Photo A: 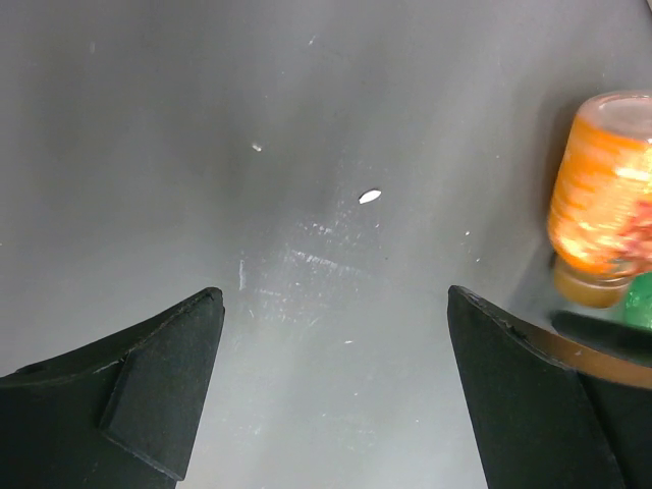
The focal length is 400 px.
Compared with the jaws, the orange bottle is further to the right in the image.
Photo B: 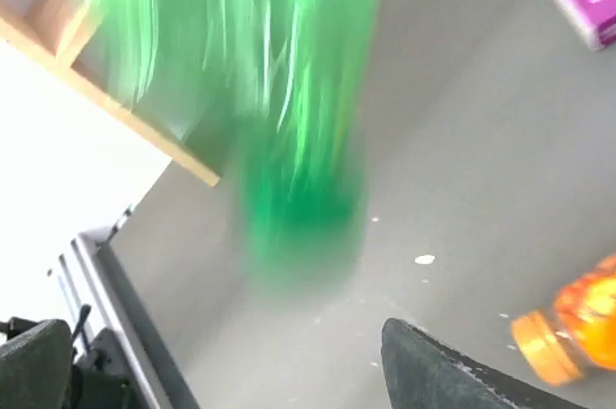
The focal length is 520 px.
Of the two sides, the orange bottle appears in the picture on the right.
